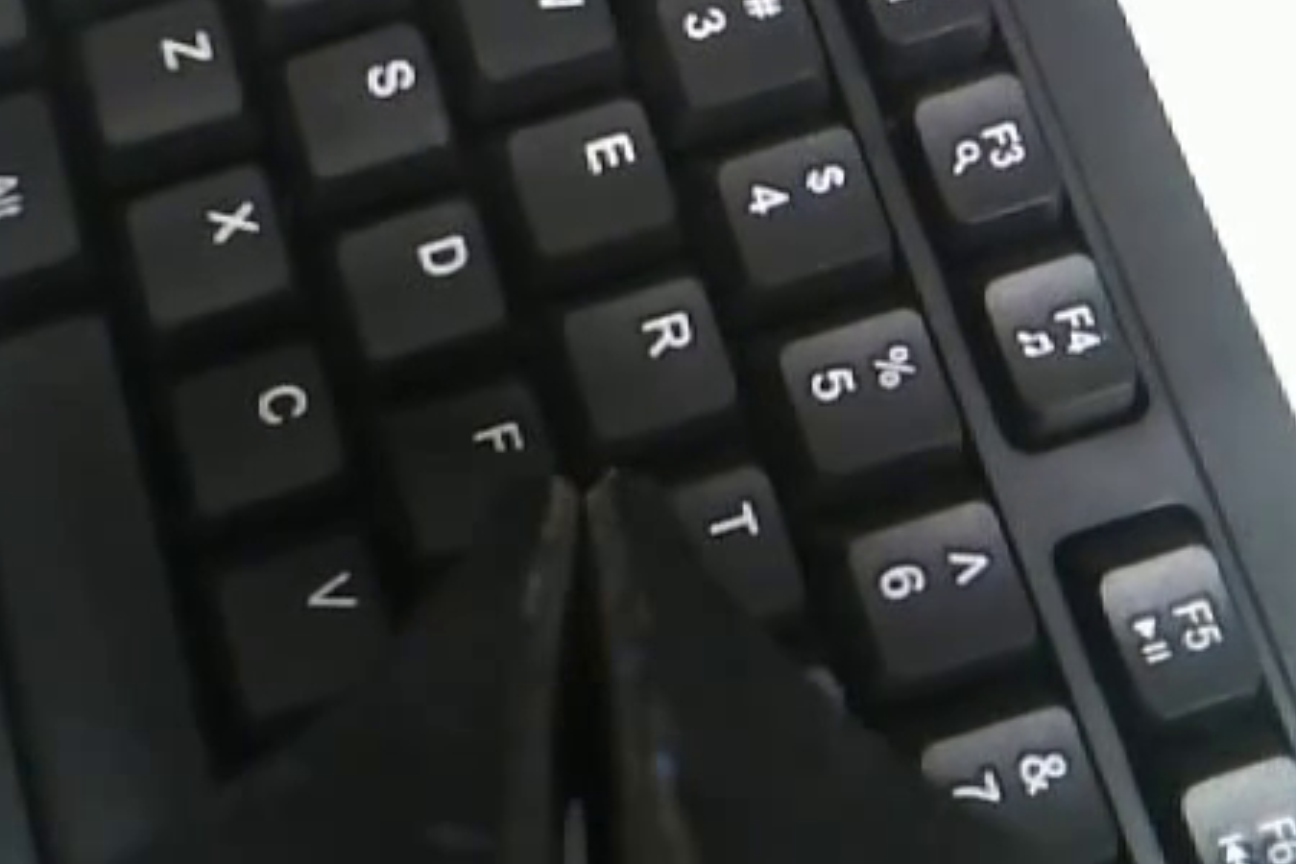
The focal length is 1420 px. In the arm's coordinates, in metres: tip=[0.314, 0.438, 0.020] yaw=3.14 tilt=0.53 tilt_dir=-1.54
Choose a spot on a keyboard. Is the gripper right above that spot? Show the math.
Keyboard: at (338, 76)
Going straight down, the gripper lands at: (578, 642)
Offset right in the image ≈ -0.025 m
Offset up in the image ≈ 0.053 m
Image right, in the arm's axes = (cos(yaw), sin(yaw)) = (cos(3.14), sin(3.14)) = (-1.000, 0.002)
Image up, in the arm's axes = (-sin(yaw), cos(yaw)) = (-0.002, -1.000)
Move = offset right * image right + offset up * image up = -0.025 * (-1.000, 0.002) + 0.053 * (-0.002, -1.000) = (0.025, -0.053) m
Goal = tip + move = (0.314, 0.438) + (0.025, -0.053) = (0.339, 0.385) m
Distance to move = sqrt(0.025^2 + (-0.053)^2) = 0.059 m
Lined up (within 0.02 m)? 0.059 >= 0.02, so no
